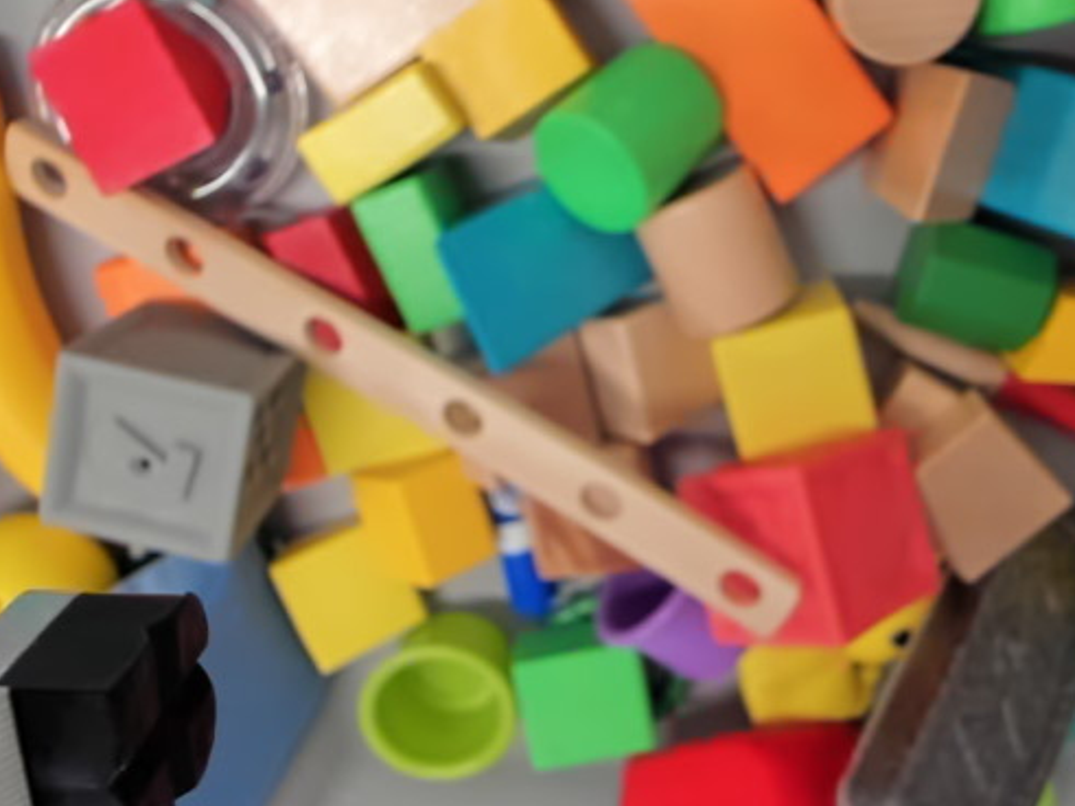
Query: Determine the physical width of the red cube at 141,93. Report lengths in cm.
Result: 4.6
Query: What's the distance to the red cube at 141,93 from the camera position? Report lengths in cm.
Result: 32.4
